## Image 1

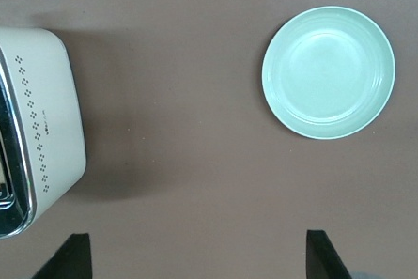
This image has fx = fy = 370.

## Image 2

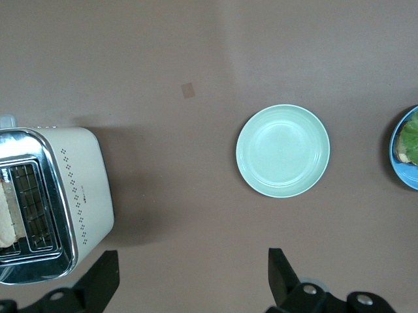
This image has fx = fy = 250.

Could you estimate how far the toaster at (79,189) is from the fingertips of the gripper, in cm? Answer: 34.6
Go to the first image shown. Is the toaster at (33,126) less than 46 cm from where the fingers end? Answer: yes
